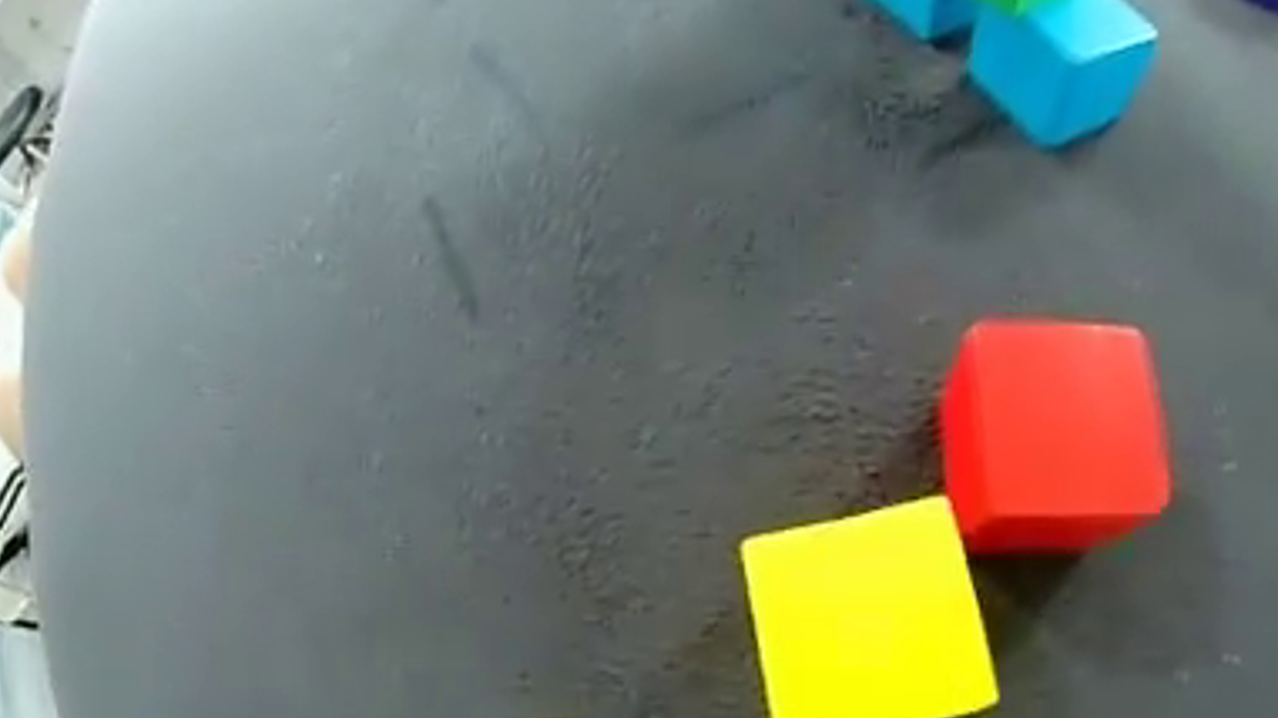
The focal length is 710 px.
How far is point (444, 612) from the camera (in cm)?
13.3
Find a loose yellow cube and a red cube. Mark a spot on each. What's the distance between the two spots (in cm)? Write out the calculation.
Loose yellow cube: at (870, 622), depth ≈ 9.5 cm
Red cube: at (1054, 437), depth ≈ 9.7 cm
Gap across the image ≈ 3.9 cm
Depth gap = 9.7 - 9.5 = 0.2 cm
Distance = √(gap across the image² + depth gap²) = √(3.9² + 0.2²) = 3.9 cm
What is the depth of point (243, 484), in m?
0.148
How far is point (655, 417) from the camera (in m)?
0.137
